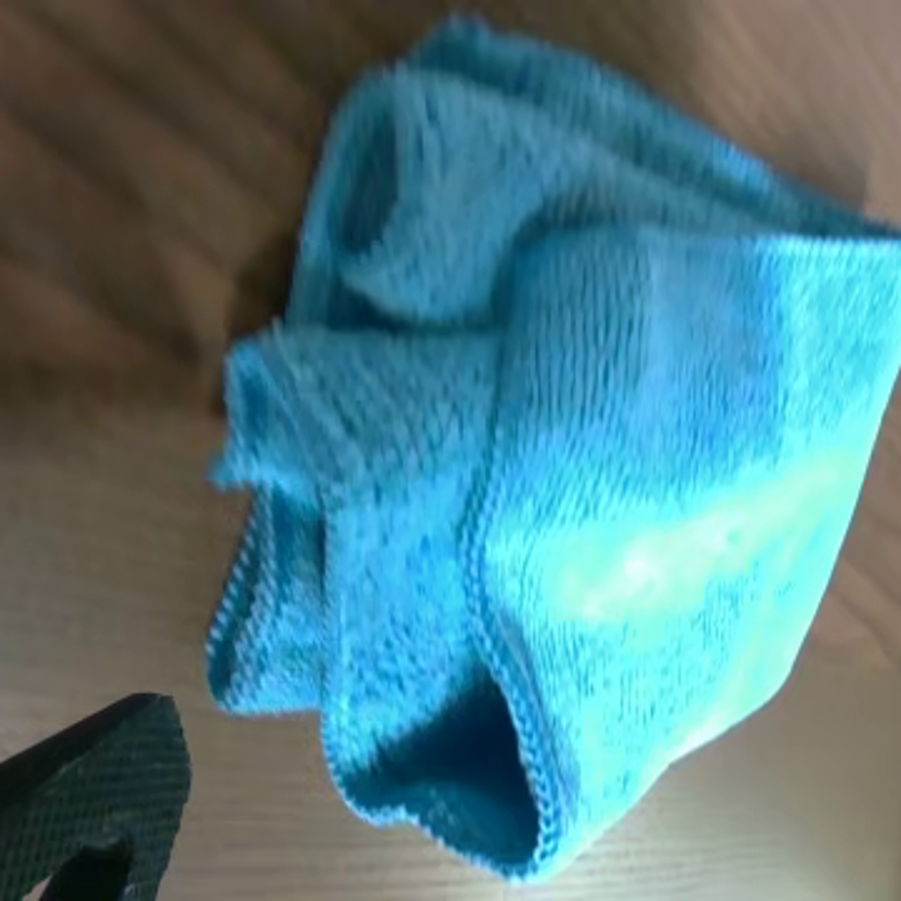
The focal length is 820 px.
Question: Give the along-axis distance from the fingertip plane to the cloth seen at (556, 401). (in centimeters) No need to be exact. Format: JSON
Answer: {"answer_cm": 5}

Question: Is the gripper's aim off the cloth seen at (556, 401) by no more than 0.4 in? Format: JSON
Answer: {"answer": false}

